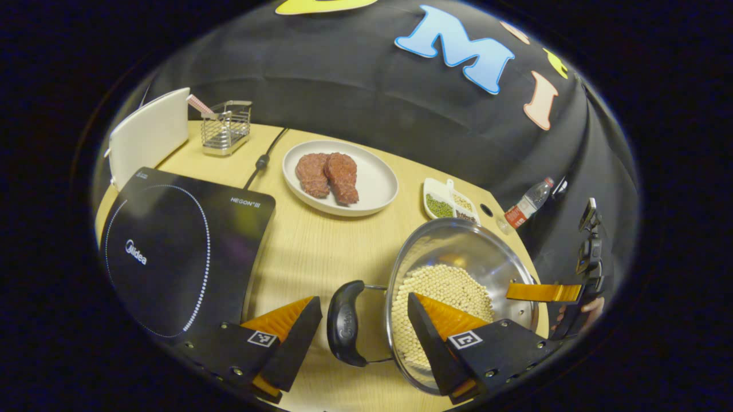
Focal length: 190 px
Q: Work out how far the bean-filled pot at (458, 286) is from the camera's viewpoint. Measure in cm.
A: It's roughly 22.9 centimetres from the lens.
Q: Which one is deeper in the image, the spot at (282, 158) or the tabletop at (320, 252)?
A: Farther: the spot at (282, 158)
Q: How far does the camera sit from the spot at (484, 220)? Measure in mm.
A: It's 444 millimetres away.
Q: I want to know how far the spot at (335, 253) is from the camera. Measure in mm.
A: Its depth is about 215 millimetres.
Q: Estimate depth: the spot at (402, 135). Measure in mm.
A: Somewhere near 495 millimetres.
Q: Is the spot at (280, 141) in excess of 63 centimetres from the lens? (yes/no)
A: no
